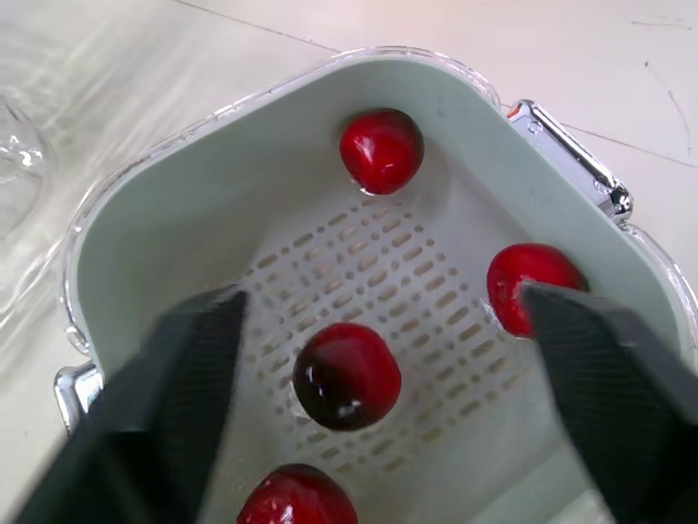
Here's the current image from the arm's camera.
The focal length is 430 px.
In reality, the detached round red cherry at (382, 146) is 1.2 inches wide.
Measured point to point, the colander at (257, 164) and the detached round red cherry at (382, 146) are 1.9 inches apart.
